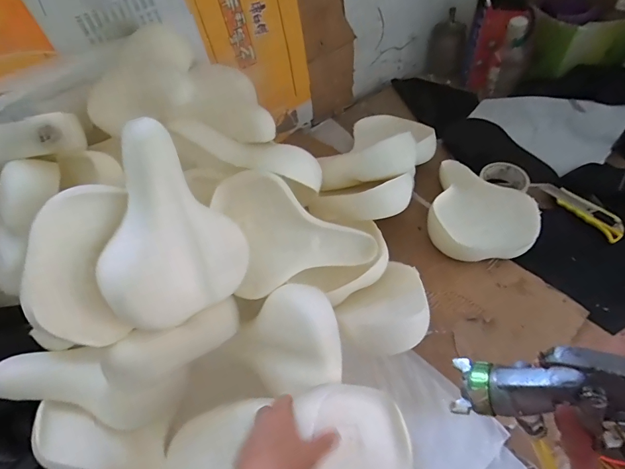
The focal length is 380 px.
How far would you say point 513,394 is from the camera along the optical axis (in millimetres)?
214

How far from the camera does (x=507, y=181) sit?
80.3 cm

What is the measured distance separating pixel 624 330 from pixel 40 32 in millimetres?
1016

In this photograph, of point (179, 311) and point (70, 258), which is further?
point (179, 311)

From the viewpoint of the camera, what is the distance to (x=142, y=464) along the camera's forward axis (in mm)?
512

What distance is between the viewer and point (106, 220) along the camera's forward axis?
45.6cm

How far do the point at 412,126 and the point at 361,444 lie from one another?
0.59 metres

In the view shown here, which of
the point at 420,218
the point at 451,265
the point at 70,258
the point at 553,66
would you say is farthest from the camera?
the point at 553,66

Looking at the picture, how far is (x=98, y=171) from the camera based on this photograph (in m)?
0.53

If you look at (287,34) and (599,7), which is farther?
(599,7)

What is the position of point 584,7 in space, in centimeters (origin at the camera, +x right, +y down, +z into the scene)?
(69.1, -57.5, 97.2)

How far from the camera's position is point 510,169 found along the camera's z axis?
79.7 centimetres

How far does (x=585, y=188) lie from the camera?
748mm

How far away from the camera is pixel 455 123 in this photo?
94.2 centimetres

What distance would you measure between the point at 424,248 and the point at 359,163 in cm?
21.5

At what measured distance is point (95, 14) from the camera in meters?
0.60

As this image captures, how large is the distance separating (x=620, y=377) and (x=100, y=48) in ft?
2.52

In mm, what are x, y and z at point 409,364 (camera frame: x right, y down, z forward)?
(154, 207, 609)

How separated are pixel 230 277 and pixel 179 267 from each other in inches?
2.82

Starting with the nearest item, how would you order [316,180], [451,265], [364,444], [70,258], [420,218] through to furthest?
[70,258]
[364,444]
[316,180]
[451,265]
[420,218]

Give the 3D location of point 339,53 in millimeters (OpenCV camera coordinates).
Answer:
(63, -417, 883)

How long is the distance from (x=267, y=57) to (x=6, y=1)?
42.5 centimetres
